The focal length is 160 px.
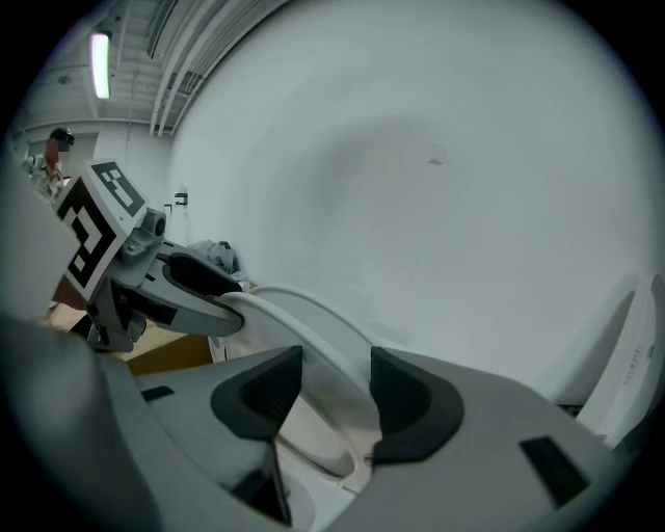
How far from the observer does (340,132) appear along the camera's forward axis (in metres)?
0.313

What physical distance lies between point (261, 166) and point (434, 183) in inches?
20.91

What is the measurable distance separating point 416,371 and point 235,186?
78.7cm

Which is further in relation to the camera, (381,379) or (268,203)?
(268,203)

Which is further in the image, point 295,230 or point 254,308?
point 295,230

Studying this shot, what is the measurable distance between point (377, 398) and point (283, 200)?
49.0cm

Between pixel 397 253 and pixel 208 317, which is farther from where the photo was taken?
pixel 397 253

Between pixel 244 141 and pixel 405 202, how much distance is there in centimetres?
68.4

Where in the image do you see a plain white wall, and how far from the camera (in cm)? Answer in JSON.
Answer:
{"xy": [435, 156], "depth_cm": 23.3}

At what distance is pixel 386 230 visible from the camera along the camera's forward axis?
31.1 cm

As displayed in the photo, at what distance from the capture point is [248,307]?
0.140m

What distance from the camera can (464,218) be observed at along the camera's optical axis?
233mm

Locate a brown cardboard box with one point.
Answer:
(170, 351)

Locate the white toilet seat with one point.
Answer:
[312, 323]

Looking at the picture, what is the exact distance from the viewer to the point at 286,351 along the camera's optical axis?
9.3 centimetres

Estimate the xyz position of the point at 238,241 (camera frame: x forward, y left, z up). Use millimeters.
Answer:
(594, 403, 115)

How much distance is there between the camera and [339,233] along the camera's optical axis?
36.5 centimetres

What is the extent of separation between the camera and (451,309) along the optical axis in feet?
0.885

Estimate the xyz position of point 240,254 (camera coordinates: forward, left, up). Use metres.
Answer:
(0.599, 0.394, 0.062)

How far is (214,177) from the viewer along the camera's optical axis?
660 millimetres
